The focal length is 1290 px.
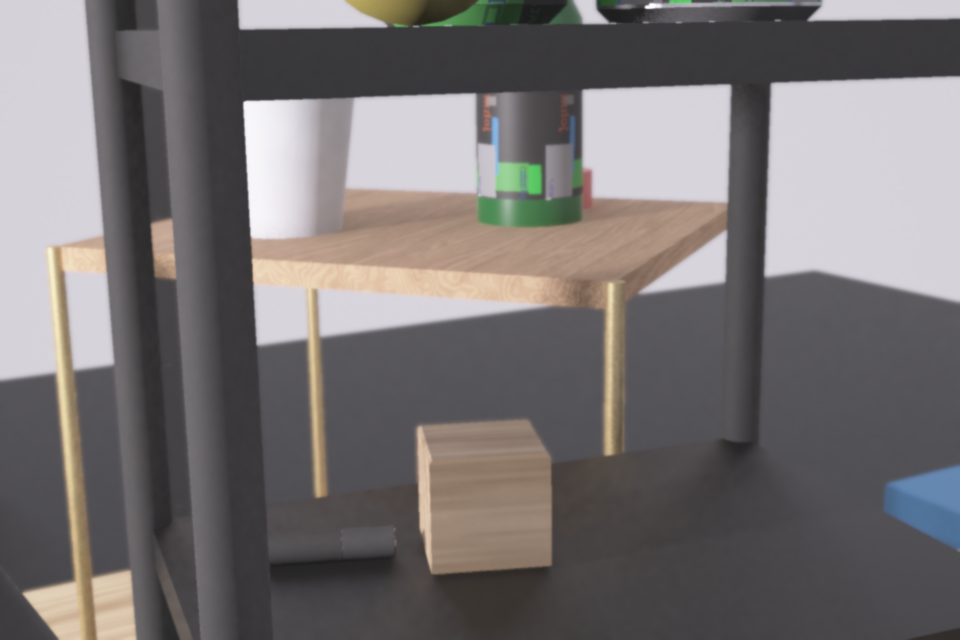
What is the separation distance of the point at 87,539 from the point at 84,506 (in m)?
0.019

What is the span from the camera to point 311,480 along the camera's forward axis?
3.630m

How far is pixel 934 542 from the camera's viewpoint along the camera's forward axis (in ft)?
1.461

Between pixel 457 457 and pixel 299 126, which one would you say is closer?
pixel 457 457

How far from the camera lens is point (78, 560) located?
0.696m

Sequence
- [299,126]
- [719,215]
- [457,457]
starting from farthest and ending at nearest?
[719,215] → [299,126] → [457,457]

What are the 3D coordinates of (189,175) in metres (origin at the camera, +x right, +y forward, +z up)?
(-0.060, 0.268, 0.030)

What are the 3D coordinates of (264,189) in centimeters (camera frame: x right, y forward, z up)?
(-11.2, 66.8, 6.8)

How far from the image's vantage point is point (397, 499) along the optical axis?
0.493 m

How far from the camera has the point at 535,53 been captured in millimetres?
298

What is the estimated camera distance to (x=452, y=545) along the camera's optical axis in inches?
16.61

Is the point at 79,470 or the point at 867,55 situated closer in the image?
the point at 867,55

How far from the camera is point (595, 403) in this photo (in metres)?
4.324

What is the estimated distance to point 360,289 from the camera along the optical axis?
1.966ft

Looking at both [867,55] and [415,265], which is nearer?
[867,55]

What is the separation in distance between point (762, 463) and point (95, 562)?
9.238ft

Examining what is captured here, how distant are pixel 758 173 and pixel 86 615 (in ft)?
1.421

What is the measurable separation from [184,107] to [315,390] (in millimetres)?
669

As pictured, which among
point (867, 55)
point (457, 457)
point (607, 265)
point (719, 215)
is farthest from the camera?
point (719, 215)

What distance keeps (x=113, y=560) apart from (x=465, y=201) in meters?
2.540

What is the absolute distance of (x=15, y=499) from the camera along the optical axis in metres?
3.517

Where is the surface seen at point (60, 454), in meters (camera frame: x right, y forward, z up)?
(-1.264, 3.886, -0.405)

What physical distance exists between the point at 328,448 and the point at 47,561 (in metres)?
1.009
